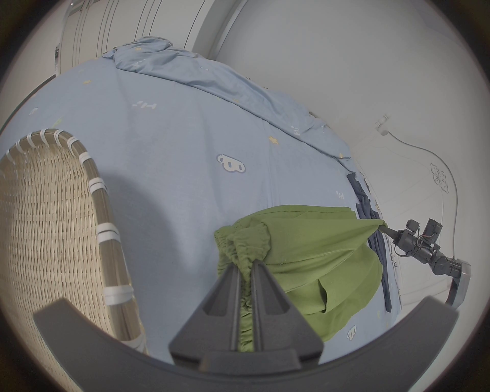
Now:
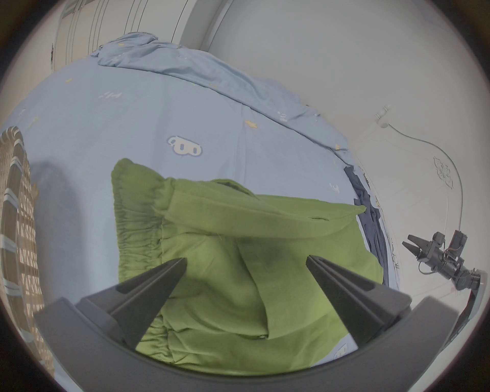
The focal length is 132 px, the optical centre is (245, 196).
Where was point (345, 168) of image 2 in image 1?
[348, 175]
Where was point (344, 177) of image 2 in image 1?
[348, 184]
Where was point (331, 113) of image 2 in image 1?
[334, 120]
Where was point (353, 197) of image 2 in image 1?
[355, 202]
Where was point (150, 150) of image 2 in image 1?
[205, 167]
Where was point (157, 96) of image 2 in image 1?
[193, 111]
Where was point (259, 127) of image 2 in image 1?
[279, 142]
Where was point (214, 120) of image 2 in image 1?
[246, 138]
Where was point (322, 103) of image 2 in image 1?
[325, 110]
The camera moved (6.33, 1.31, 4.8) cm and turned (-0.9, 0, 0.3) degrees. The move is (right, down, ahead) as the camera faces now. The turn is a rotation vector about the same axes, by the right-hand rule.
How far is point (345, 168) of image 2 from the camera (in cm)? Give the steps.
Same point in image 1: (348, 175)
Lens distortion: too large to triangulate
Estimated depth ≈ 55.3 cm
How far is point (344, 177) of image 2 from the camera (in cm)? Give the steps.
Same point in image 1: (348, 184)
Lens distortion: too large to triangulate
Estimated depth ≈ 48.9 cm
